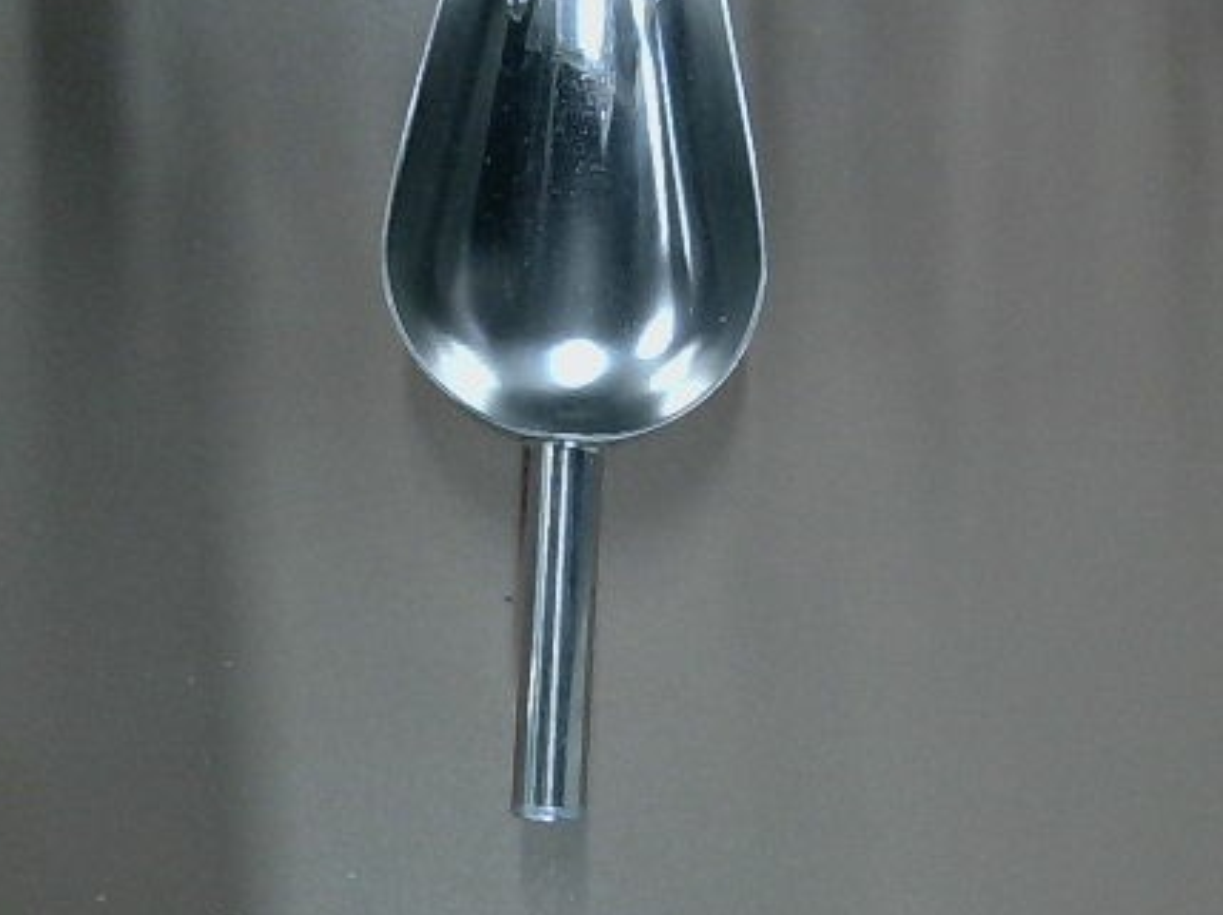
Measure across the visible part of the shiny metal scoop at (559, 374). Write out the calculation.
True size ~ 7.7 cm
Edges: (426, 374), (731, 374)
Apparent size = 731 - 426 = 305 px
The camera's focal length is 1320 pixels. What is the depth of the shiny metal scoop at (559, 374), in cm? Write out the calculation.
Distance from the camera = focal length * true size / apparent size = 1320 * 7.7 / 305 = 33.3 cm
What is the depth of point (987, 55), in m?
0.375
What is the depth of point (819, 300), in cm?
37.6
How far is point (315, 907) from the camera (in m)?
0.376
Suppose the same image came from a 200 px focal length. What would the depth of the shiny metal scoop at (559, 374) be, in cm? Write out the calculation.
Distance from the camera = focal length * true size / apparent size = 200 * 7.7 / 305 = 5.0 cm
